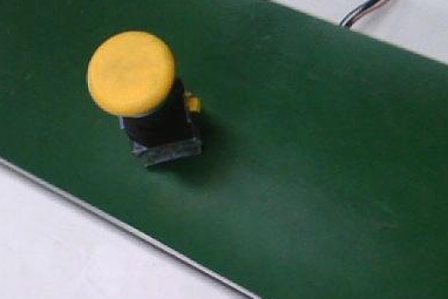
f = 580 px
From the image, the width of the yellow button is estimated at 3 cm.
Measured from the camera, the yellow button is 23 cm away.
